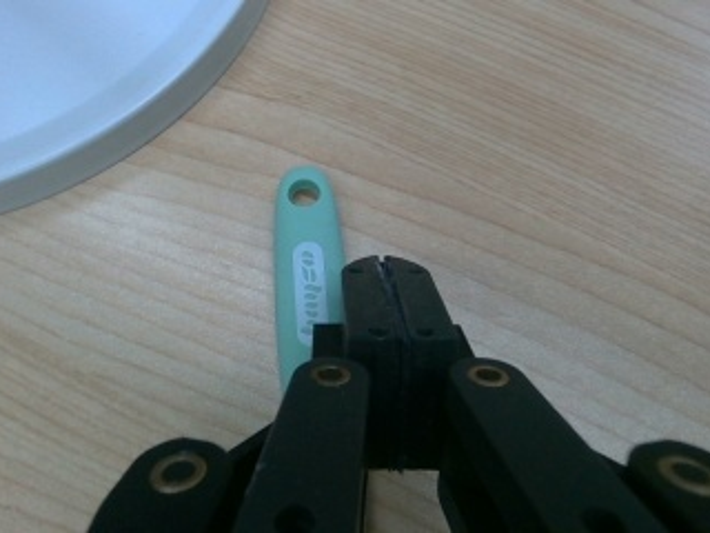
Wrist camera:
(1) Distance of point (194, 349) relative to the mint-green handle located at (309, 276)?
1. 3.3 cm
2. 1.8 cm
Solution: 1. 3.3 cm
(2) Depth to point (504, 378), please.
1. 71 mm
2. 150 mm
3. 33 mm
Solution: 1. 71 mm
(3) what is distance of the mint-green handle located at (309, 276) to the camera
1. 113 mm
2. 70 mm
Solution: 1. 113 mm
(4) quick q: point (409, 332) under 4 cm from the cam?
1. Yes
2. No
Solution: 2. No
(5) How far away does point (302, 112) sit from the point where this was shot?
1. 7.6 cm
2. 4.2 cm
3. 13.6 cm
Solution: 3. 13.6 cm
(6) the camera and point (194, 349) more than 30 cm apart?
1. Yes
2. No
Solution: 2. No
